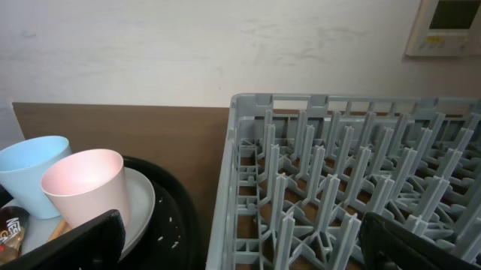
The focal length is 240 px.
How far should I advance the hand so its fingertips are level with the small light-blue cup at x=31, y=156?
192 mm
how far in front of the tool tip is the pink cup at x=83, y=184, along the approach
159 mm
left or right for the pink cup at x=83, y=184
left
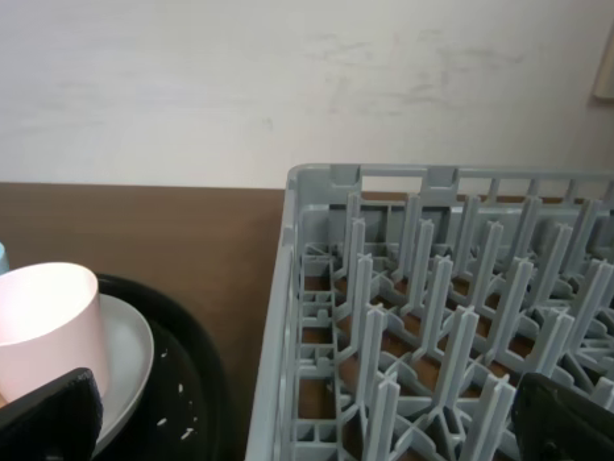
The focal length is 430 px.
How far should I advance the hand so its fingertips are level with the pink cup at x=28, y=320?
160 mm
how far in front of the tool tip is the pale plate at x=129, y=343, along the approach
195 mm
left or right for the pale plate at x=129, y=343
left
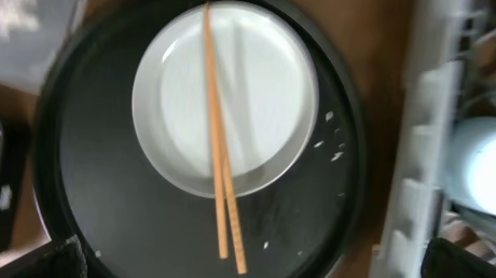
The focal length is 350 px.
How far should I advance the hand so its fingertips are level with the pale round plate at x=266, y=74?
263 mm
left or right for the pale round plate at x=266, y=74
right
